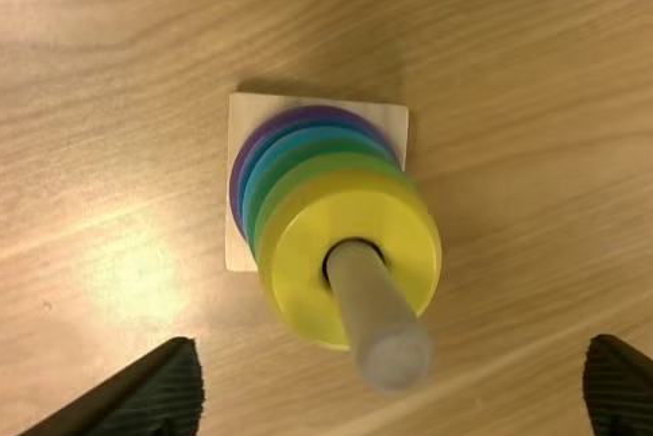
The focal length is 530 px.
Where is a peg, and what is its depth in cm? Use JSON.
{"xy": [373, 300], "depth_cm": 11.0}
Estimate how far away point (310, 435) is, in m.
0.30
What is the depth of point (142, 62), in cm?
24.1
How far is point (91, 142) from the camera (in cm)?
24.3
